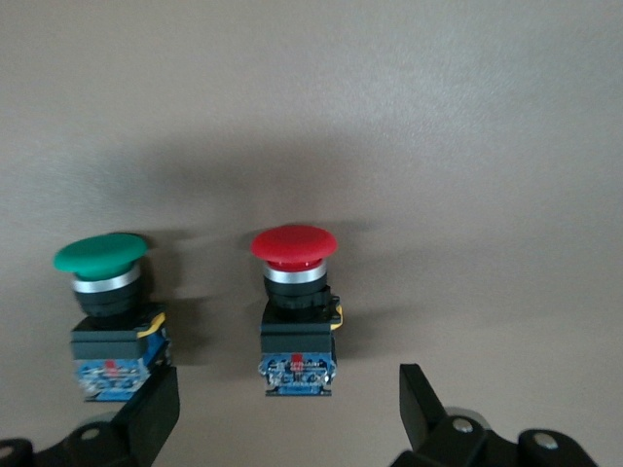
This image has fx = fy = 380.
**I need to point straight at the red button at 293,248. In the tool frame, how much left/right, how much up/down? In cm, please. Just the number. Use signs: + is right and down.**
(0.2, -5.3)

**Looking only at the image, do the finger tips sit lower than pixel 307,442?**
no

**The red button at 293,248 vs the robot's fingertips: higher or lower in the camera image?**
higher

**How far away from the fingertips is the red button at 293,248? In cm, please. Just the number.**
5.4

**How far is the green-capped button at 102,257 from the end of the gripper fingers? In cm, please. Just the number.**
9.8

